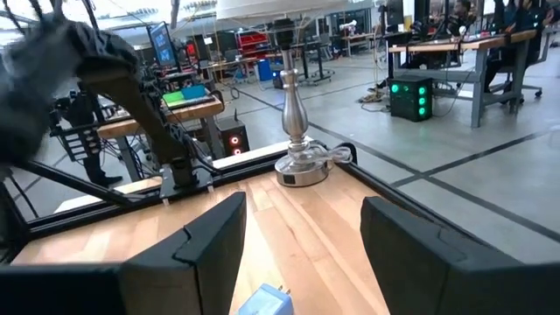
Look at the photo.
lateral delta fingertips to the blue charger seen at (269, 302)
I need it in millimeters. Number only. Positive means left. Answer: 22
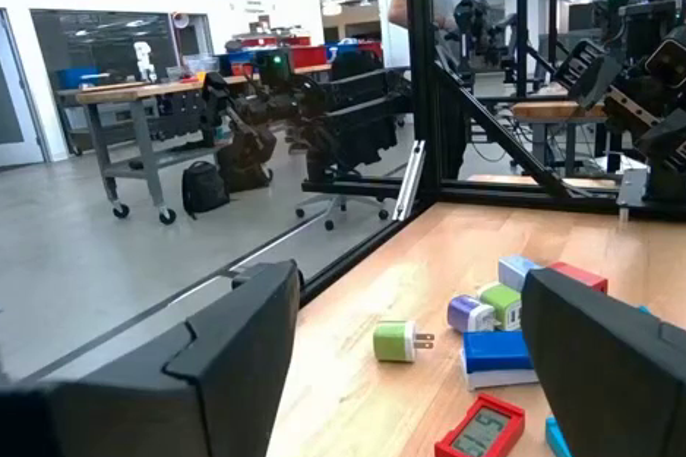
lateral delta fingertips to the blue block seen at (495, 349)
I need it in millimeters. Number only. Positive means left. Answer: -86
